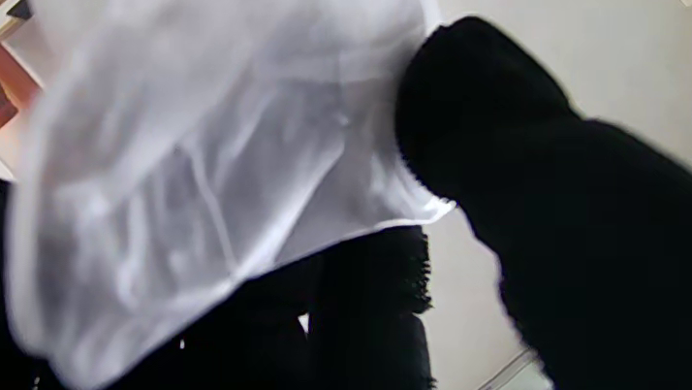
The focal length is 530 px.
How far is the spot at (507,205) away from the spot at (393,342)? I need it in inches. 1.6 in
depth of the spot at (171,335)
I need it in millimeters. 88 mm
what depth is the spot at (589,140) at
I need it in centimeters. 7.1 cm
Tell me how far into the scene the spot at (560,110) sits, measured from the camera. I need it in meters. 0.079 m
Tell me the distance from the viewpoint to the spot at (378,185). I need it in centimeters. 10.3 cm
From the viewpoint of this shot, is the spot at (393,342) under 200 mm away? yep
